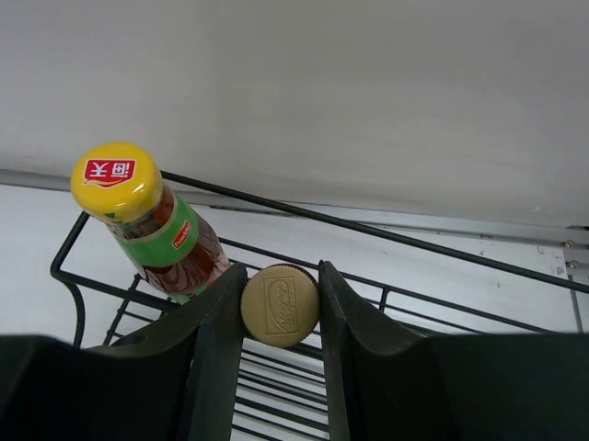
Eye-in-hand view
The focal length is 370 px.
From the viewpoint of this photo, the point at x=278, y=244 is 483 millimeters away.
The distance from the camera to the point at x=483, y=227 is 508 millimeters.
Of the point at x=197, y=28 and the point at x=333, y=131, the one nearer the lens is the point at x=197, y=28.
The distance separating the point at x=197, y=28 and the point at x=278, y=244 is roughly 275 millimeters.
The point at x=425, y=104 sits 327 millimeters from the camera.
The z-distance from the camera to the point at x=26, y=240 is 475 millimeters.
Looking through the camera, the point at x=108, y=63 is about 325 millimeters away.
